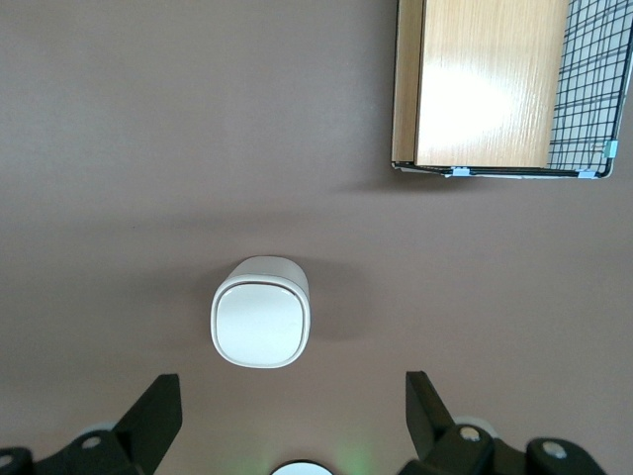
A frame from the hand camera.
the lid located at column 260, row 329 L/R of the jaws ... left
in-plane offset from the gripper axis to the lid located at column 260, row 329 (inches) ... left by 2.9 and down by 4.5
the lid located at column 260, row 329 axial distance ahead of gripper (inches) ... 13.6
